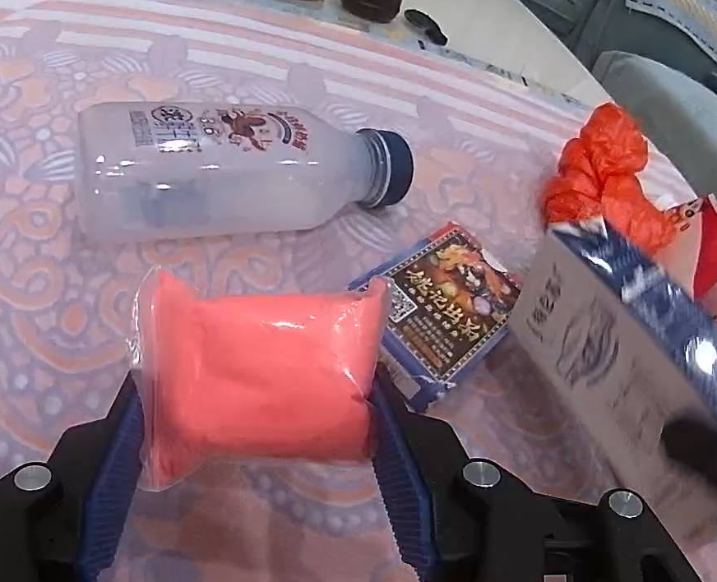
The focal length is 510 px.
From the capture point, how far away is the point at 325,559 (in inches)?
5.88

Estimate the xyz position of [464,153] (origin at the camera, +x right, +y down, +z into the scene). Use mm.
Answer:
(78, -95, 346)

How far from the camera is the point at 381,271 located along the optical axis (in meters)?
0.215

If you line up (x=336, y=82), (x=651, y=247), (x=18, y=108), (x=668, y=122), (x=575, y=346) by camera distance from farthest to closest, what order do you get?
(x=668, y=122), (x=336, y=82), (x=651, y=247), (x=18, y=108), (x=575, y=346)

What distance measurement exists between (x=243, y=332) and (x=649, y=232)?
10.87 inches

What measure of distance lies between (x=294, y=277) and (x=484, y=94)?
309mm

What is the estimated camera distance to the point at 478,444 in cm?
19.9

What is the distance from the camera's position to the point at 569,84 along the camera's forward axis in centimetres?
59.3

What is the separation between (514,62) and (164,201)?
0.523 m

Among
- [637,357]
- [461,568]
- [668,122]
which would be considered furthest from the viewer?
[668,122]

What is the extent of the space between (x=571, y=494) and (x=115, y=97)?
1.041 ft

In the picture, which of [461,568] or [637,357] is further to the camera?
[637,357]

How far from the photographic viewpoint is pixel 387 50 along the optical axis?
41.6cm

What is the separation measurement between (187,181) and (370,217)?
0.358 ft

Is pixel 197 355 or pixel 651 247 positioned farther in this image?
pixel 651 247

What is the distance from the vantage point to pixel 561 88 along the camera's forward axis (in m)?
0.564

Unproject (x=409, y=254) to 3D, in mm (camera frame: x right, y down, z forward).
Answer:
(23, -16, 229)

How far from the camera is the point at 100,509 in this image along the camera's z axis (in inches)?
2.75

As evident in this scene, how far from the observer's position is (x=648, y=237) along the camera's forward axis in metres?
0.280

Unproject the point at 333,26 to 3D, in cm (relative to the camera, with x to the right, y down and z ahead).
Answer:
(-1.5, -24.6, 42.9)

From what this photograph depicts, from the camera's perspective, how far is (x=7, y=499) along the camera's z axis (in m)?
0.059

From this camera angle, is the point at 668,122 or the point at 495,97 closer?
the point at 495,97

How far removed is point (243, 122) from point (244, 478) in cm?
14.0
